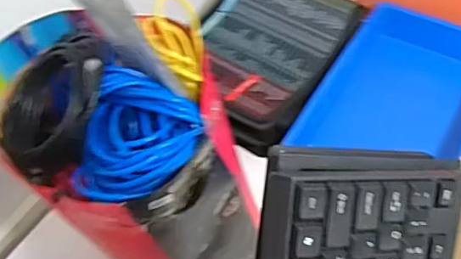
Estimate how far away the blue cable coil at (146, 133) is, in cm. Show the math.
Edge pixels: (142, 72), (102, 202)
Real size ≈ 14.3 cm
Size in pixels = √((142 - 102)² + (202 - 72)²) = 136 px
Focal length ≈ 520 px
Distance from the camera = focal length · real size / size in pixels = 520 · 14.3 / 136 = 54.7 cm
